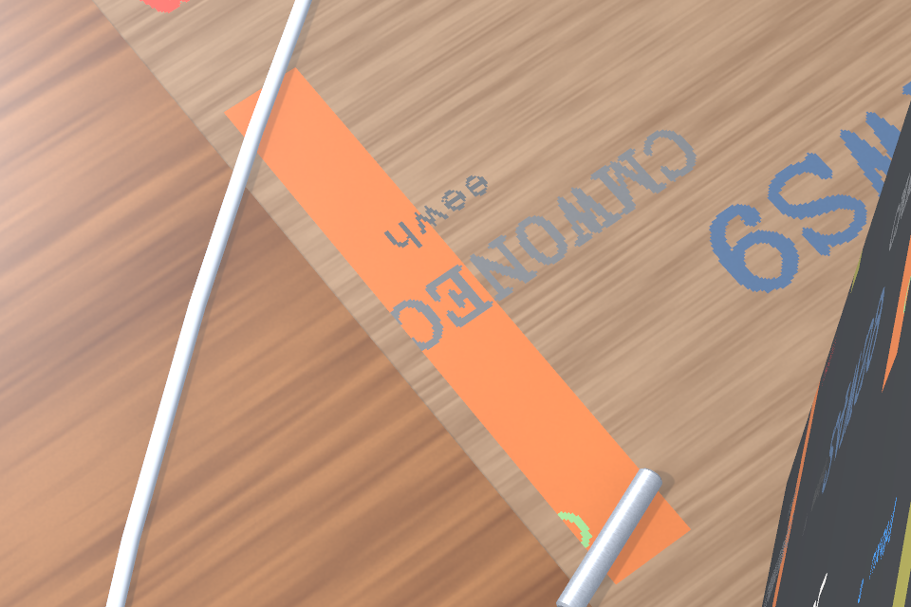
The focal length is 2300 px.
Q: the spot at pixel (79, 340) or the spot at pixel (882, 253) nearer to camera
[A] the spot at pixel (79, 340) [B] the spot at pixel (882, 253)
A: B
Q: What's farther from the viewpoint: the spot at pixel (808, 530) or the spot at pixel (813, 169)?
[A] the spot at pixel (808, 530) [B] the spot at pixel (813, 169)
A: B
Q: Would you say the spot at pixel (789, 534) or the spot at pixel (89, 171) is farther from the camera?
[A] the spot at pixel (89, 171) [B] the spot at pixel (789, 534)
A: A
